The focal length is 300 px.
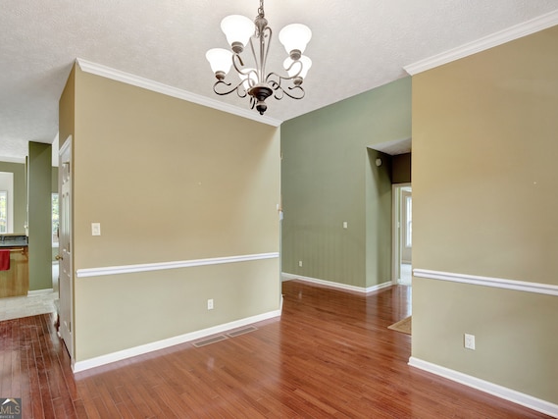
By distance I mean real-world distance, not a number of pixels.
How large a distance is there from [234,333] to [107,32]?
322 cm

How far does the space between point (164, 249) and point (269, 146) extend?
2.00 meters

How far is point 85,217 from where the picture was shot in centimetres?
268

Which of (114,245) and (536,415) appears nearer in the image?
(536,415)

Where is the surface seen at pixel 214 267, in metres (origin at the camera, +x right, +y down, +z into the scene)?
(-0.79, 0.70, 3.58)

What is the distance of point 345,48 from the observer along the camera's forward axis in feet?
8.18

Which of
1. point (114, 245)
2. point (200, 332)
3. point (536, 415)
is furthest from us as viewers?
point (200, 332)

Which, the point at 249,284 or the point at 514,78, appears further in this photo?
the point at 249,284

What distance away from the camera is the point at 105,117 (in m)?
2.80

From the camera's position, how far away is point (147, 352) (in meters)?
3.00

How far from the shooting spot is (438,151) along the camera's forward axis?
8.92 feet

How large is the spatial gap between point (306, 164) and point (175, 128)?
3777mm

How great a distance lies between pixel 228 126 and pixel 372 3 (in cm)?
219

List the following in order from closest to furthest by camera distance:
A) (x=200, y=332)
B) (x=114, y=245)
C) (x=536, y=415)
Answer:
1. (x=536, y=415)
2. (x=114, y=245)
3. (x=200, y=332)

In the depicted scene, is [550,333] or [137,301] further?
[137,301]

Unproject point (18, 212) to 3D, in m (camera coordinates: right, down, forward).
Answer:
(-6.45, 0.07, 7.23)

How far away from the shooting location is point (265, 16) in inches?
83.5

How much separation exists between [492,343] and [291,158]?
17.2 ft

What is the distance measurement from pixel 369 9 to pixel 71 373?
12.4 ft

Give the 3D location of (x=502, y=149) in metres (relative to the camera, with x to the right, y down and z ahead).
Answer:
(1.76, -0.47, 2.39)

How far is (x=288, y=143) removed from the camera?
703 centimetres

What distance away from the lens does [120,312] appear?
2866 millimetres

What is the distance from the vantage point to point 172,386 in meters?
2.44
